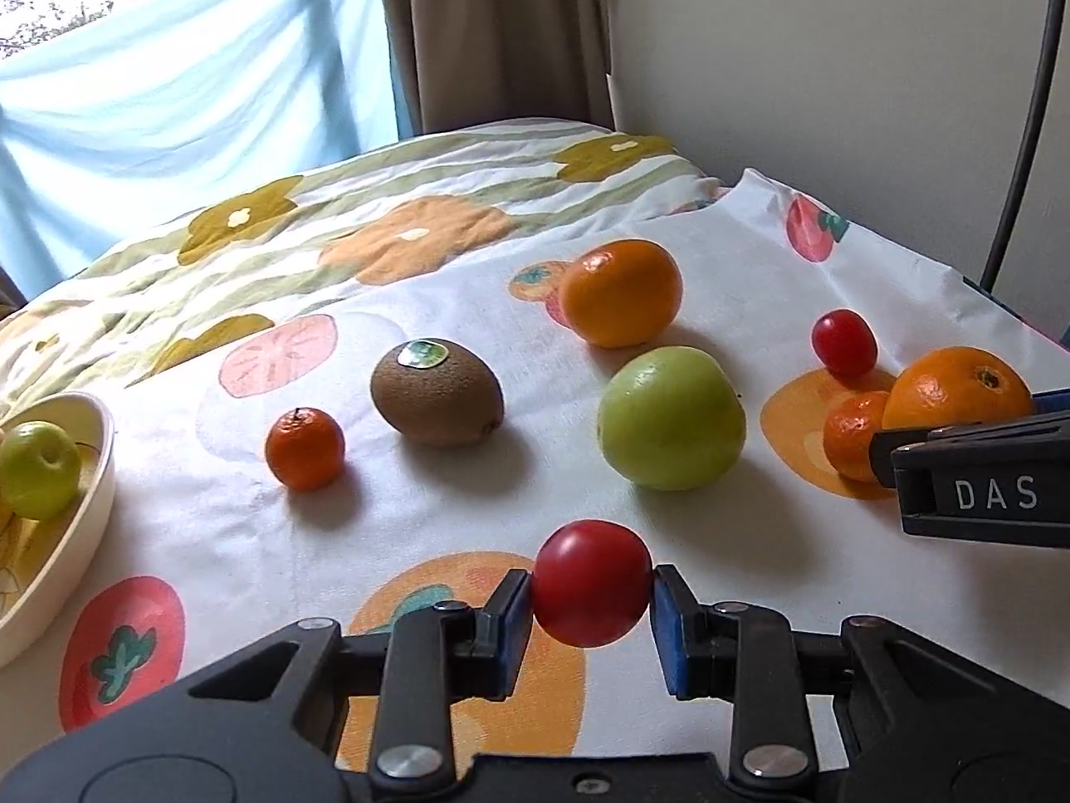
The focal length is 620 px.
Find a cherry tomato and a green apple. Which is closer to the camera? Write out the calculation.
Cherry tomato: at (592, 577), depth ≈ 14.8 cm
Green apple: at (670, 412), depth ≈ 21.6 cm
Depths: 14.8 < 21.6
Closer: cherry tomato
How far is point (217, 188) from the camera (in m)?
1.279
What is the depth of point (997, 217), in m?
0.639
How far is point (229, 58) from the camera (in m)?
1.106
